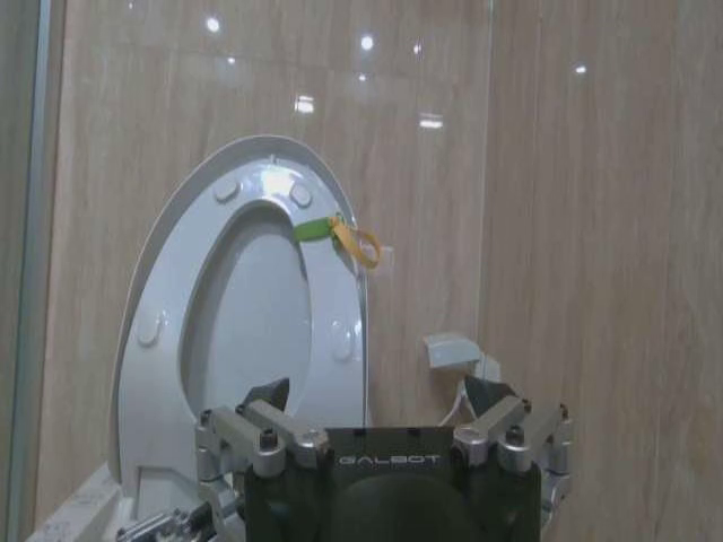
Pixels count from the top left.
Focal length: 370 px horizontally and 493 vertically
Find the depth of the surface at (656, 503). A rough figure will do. About 0.39 metres.
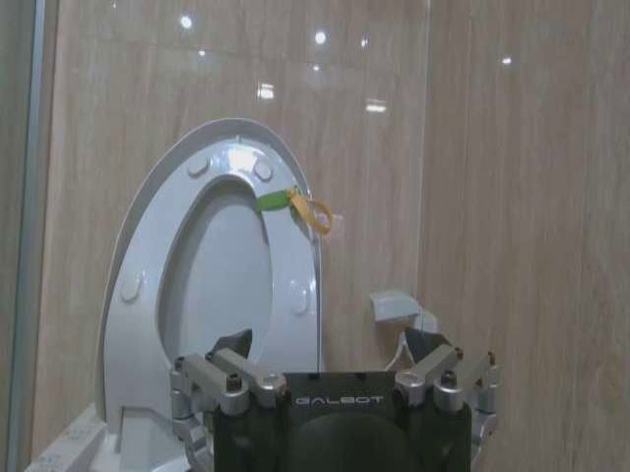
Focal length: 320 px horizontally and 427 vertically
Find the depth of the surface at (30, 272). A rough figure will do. About 0.86 metres.
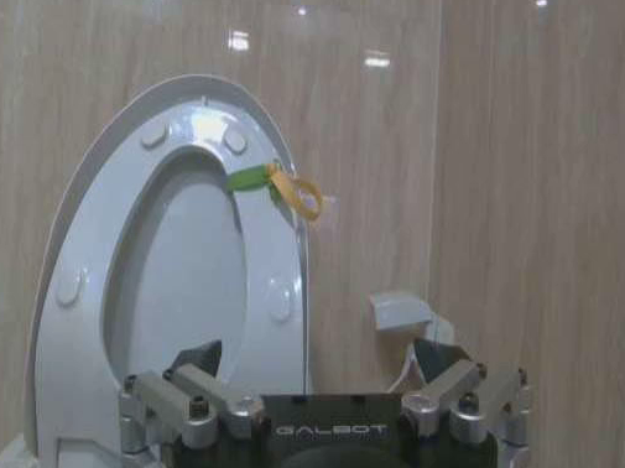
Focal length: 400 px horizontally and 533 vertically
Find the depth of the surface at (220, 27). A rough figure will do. About 0.91 metres.
